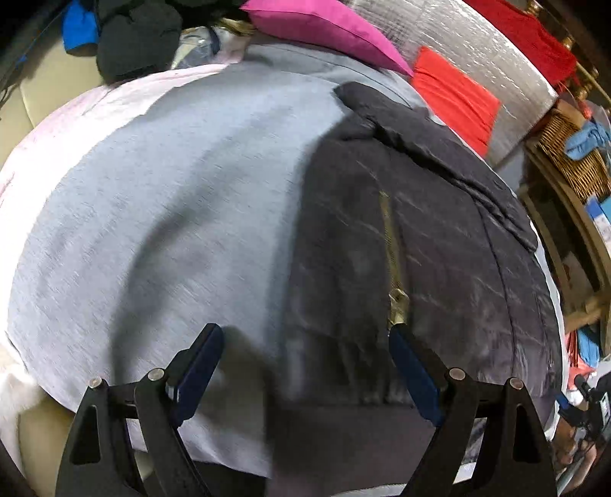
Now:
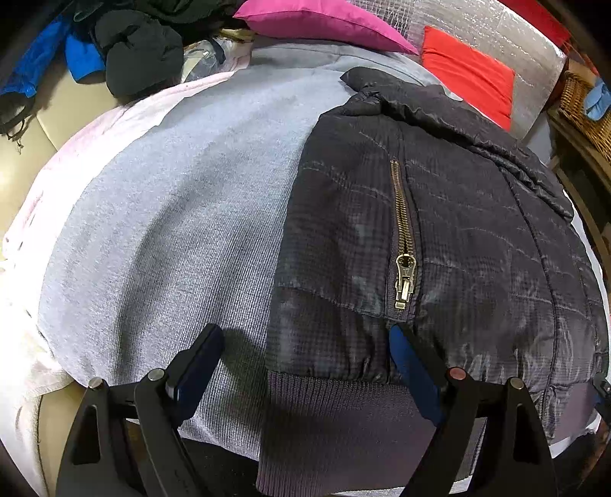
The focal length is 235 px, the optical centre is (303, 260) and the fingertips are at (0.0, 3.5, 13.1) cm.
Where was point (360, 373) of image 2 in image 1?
[360, 399]
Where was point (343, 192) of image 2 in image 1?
[343, 229]
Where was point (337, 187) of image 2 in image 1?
[338, 223]
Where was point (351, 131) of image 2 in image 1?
[349, 159]
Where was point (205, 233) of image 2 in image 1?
[203, 257]
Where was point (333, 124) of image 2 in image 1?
[334, 151]
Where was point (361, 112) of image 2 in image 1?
[356, 136]
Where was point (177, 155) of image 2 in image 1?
[166, 156]
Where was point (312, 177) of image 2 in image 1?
[316, 211]
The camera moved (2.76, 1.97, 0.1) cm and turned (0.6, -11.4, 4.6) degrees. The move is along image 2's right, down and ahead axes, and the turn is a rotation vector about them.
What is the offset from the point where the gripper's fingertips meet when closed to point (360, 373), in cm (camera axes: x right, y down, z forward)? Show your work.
Same point in image 1: (360, 399)
Lens distortion: too large to triangulate
Depth ~ 9.4 cm
Right of the camera ~ 2.5 cm
Down from the camera ~ 5.0 cm
From the fingertips = (right, down, depth) - fingertips = (2.5, 5.0, 9.4) - (0.0, 3.5, 13.1) = (2.5, 1.5, -3.7) cm
Between the fingers? maybe
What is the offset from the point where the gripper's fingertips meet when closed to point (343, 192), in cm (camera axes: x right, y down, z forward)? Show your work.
Same point in image 1: (343, 229)
Lens distortion: small
Without the rotation = (343, 229) rotated by (-0.6, 11.4, -4.6) degrees = (391, 225)
Disparity in x = 391 - 343 = 48 px
Pixels from centre = 391 - 303 = 88 px
Depth = (focal length * move right - pixels from centre * move ahead) / disparity = (235 * 2.76 - 88 * 0.1) / 48 = (648.6 - 8.8) / 48 = 639.8 / 48 = 13.3 cm
Right of the camera ~ 2.4 cm
Down from the camera ~ -4.0 cm
From the fingertips = (right, down, depth) - fingertips = (2.4, -4.0, 13.3) - (0.0, 3.5, 13.1) = (2.4, -7.5, 0.2) cm
Between the fingers? no
